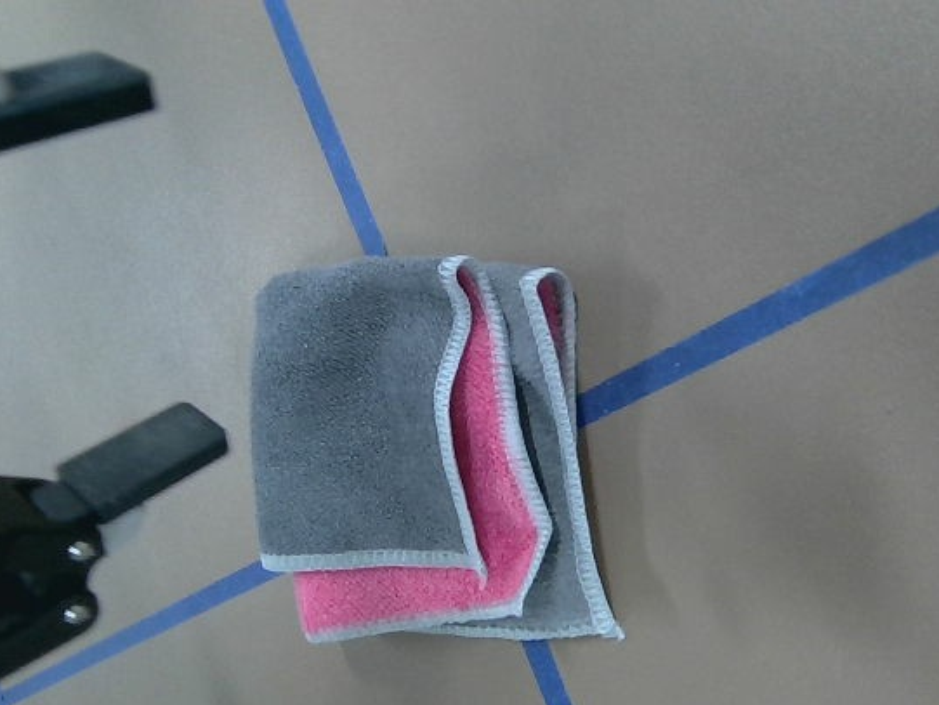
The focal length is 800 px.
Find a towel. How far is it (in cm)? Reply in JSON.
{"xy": [509, 412], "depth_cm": 24.7}
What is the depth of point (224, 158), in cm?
34.2
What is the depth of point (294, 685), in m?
0.339
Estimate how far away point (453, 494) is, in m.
0.258
